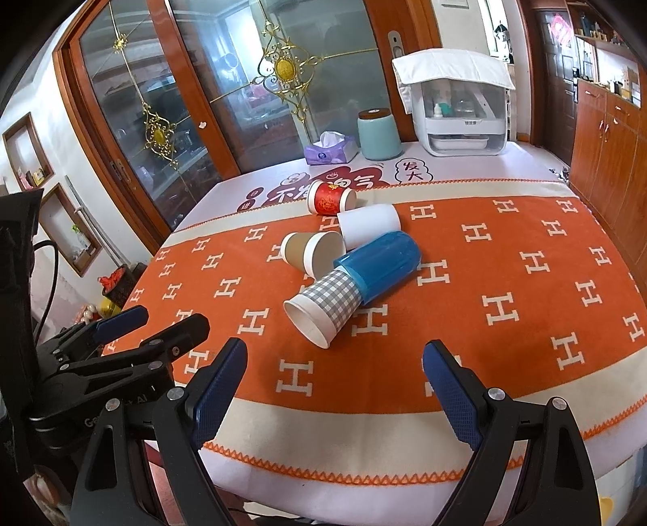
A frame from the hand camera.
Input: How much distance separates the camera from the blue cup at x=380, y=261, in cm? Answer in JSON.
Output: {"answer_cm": 30}
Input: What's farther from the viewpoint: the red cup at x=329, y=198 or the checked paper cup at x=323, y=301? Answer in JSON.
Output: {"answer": "red cup"}
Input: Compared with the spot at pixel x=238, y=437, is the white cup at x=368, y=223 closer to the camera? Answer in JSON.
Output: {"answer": false}
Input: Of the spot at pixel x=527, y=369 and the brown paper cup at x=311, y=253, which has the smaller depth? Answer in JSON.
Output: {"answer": "spot at pixel x=527, y=369"}
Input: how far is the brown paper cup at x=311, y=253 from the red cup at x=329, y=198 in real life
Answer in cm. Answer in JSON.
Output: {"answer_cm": 16}
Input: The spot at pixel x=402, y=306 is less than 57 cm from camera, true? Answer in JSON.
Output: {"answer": true}
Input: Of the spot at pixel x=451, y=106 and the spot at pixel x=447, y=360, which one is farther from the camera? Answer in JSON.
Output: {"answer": "spot at pixel x=451, y=106"}
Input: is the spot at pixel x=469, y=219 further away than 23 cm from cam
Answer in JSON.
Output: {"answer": true}
